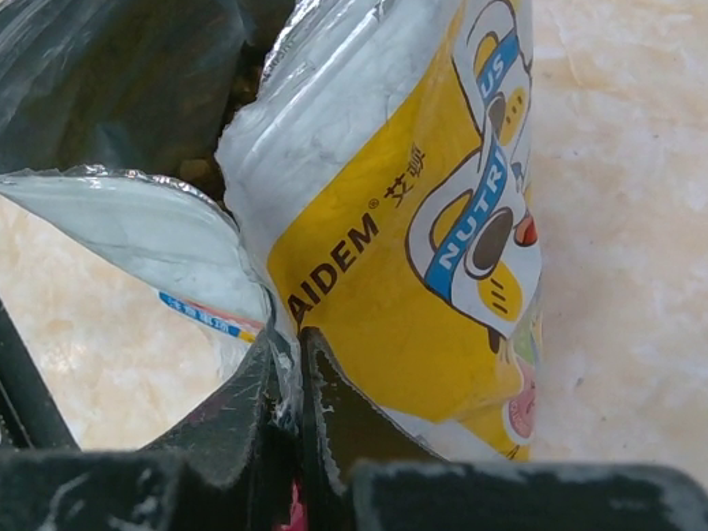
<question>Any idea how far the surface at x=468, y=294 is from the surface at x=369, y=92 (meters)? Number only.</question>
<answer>0.081</answer>
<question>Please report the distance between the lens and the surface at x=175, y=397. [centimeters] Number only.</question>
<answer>41.4</answer>
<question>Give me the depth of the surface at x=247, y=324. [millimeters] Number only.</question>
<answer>144</answer>
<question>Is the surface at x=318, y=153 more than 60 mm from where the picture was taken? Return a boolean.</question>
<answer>True</answer>
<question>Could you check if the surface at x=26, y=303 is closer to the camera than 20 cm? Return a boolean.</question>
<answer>False</answer>
